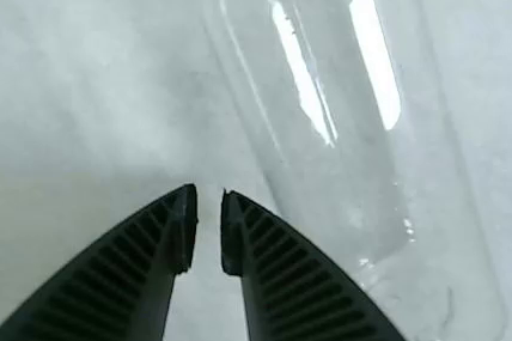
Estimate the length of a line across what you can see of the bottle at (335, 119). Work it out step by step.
Real size ≈ 5.5 cm
Edges: (251, 142), (441, 92)
Apparent size = √((441 − 251)² + (142 − 92)²) = 196 px
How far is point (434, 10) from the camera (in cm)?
14.5
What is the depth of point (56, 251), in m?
0.142
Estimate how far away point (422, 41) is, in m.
0.146
